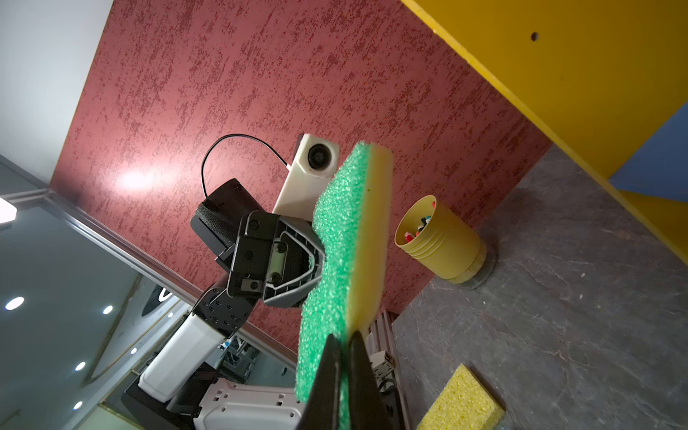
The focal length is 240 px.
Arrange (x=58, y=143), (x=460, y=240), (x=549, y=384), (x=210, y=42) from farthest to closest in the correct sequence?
(x=58, y=143), (x=210, y=42), (x=460, y=240), (x=549, y=384)

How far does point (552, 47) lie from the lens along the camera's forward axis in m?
0.186

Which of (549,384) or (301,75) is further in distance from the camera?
(301,75)

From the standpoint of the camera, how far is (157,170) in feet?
2.034

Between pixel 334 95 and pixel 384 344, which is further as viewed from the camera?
pixel 384 344

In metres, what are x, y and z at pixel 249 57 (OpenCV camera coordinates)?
(-0.204, -0.320, 0.545)

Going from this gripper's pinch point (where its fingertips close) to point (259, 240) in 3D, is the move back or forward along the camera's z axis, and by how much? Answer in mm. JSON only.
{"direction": "forward", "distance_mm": 107}

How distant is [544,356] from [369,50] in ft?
1.906

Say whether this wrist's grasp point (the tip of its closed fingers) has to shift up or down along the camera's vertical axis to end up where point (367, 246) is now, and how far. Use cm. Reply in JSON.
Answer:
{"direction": "up", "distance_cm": 3.6}

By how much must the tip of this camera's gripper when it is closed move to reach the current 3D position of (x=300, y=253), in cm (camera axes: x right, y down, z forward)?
(-3.0, -1.7, 9.8)

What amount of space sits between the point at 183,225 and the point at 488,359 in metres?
0.730

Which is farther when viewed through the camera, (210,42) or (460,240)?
(210,42)

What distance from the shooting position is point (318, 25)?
523 mm

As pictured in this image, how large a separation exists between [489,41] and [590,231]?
1.044 ft

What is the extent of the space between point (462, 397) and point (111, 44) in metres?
0.946

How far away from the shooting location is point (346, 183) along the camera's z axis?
0.123m

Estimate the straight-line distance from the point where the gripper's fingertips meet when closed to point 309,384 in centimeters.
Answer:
3.1

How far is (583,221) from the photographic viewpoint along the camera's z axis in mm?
354

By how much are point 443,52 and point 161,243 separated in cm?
84.4

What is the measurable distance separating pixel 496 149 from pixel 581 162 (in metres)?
0.403

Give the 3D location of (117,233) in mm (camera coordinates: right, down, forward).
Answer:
(-619, 63, 672)

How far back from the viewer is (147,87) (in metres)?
0.571

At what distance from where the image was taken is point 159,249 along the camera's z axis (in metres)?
0.678

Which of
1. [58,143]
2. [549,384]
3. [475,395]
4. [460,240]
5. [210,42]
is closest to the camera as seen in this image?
[549,384]

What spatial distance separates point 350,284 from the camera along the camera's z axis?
0.301 feet

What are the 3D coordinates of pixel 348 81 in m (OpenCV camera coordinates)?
(0.020, -0.271, 0.547)

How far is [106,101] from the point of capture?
584 mm
